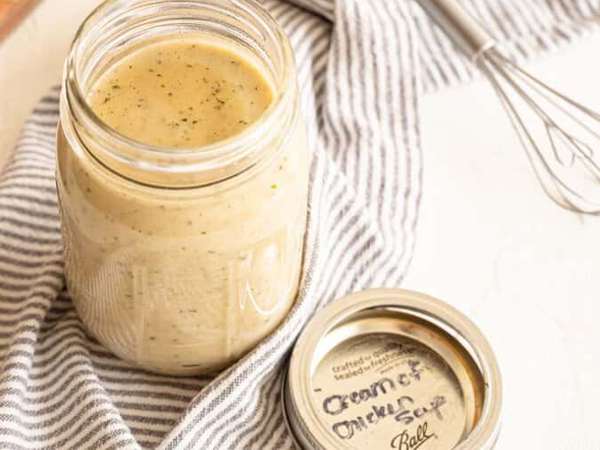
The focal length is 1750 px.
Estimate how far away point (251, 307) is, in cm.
57.4
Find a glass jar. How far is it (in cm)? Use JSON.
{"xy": [182, 204], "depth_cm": 53.0}
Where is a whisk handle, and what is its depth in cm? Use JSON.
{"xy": [438, 1], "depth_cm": 68.5}
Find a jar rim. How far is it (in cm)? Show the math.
Position in the image: (177, 154)
Edge pixels: (60, 123), (295, 76)
Apparent size = √((295 − 60)² + (123 − 76)²) = 240 px
Physical size ≈ 7.2 cm
Distance = focal length × physical size ÷ apparent size = 1750 × 7.2 ÷ 240 = 52.5 cm
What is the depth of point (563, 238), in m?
0.647
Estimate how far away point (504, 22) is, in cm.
71.2
